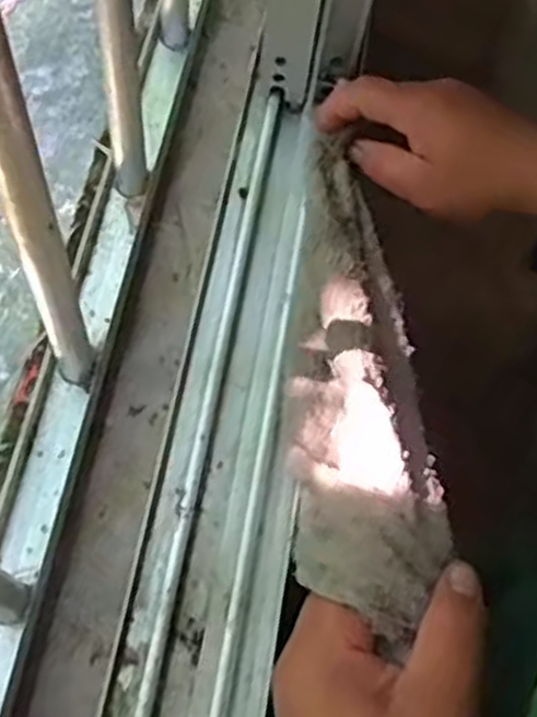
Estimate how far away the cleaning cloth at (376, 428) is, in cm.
40.9
